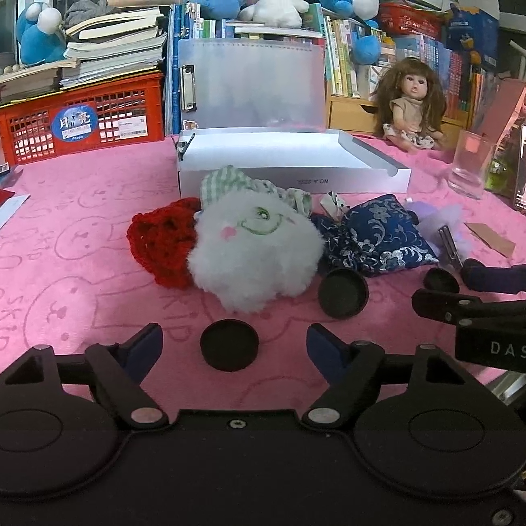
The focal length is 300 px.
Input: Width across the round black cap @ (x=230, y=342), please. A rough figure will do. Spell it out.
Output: three centimetres
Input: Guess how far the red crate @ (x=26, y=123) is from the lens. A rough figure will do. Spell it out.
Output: forty-eight centimetres
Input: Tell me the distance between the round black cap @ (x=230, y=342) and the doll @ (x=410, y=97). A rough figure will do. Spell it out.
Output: sixty-nine centimetres
